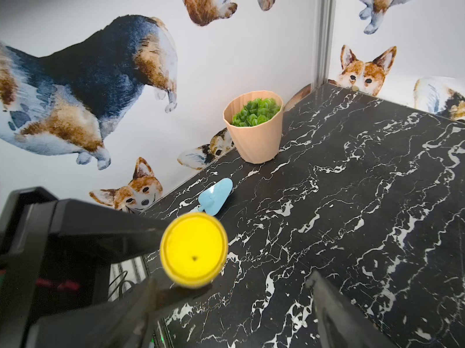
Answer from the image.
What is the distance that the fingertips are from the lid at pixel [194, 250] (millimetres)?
28 mm
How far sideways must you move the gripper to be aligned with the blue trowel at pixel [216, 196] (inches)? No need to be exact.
Left: 2 in
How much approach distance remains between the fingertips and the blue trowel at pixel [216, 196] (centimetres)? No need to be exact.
31 cm
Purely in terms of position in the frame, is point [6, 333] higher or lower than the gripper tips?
Lower
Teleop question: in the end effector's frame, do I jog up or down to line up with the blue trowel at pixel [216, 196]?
Down
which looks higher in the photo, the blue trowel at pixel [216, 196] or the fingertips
The blue trowel at pixel [216, 196]
